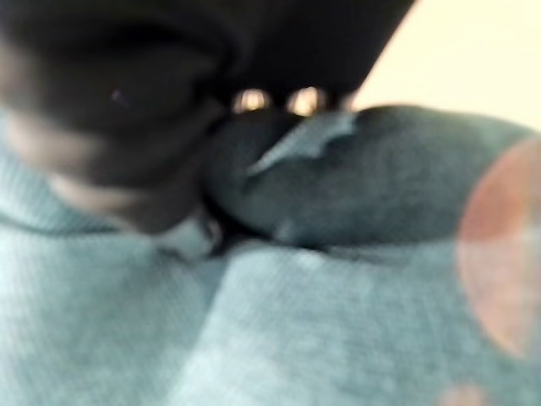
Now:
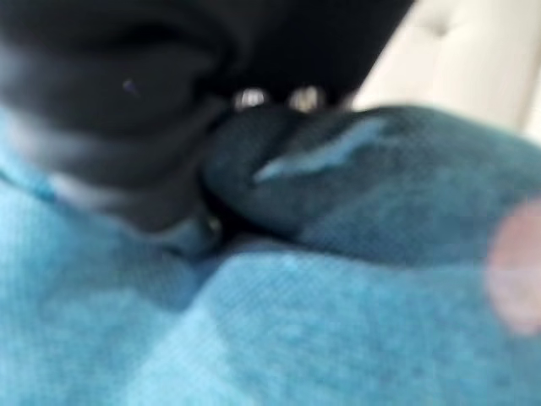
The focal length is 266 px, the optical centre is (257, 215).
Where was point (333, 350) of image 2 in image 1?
[350, 359]
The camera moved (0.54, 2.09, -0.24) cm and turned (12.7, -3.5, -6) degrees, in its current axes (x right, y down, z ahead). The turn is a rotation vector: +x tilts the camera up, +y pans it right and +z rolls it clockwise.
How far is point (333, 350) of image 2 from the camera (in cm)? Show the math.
Same point in image 1: (350, 359)
Lens distortion: small
Corrected for the turn = (350, 359) rotated by (-12.7, 3.5, 6) degrees = (365, 465)
Disparity in y = 465 - 350 = 115 px
Pixels from centre = 465 - 215 = 250 px
Depth = (focal length * move down - pixels from centre * move ahead) / disparity = (266 * 2.09 - 250 * (-0.24)) / 115 = (555.94 - (-60)) / 115 = 615.94 / 115 = 5.4 cm
